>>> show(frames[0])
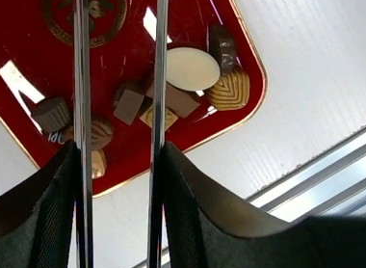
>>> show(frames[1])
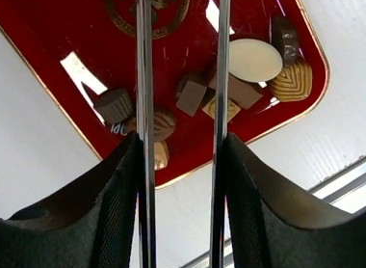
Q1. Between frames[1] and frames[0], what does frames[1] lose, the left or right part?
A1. right

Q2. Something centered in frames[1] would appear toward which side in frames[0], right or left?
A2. left

